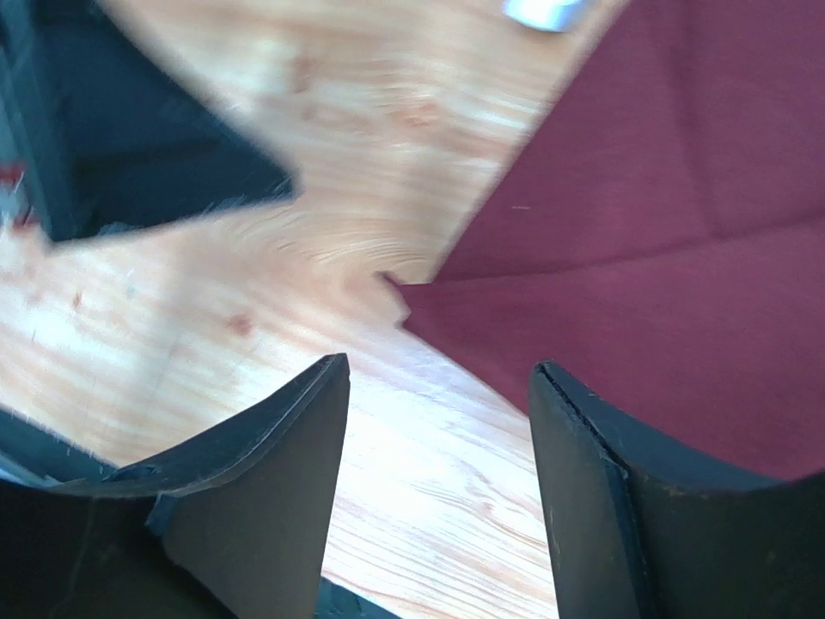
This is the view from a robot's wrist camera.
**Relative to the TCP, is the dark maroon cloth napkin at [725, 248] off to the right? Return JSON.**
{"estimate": true}

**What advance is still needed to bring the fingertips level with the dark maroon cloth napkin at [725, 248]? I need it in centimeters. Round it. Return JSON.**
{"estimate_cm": 12}

